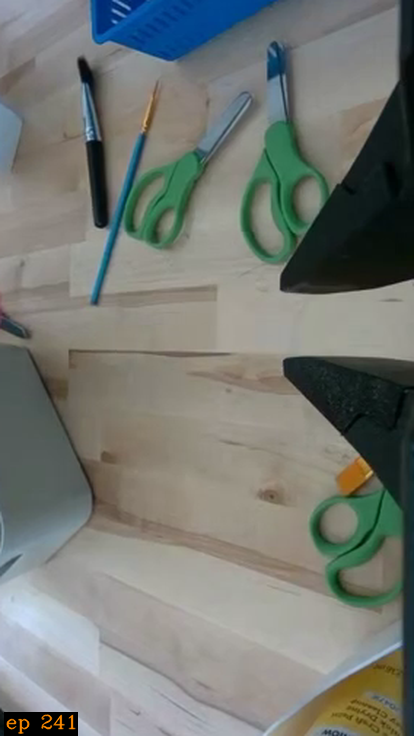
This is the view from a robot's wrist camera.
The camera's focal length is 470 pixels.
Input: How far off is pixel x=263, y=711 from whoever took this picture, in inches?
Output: 11.1 inches
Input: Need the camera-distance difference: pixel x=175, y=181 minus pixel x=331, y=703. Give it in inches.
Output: 4.9 inches
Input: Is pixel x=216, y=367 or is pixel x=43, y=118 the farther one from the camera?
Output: pixel x=43, y=118
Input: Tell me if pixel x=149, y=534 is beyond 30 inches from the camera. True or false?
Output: false
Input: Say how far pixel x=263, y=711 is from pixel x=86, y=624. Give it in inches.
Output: 6.6 inches
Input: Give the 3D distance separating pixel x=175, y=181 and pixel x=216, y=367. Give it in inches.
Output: 5.0 inches
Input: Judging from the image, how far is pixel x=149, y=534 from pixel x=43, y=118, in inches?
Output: 14.4 inches
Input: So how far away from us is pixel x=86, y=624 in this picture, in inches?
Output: 15.2 inches
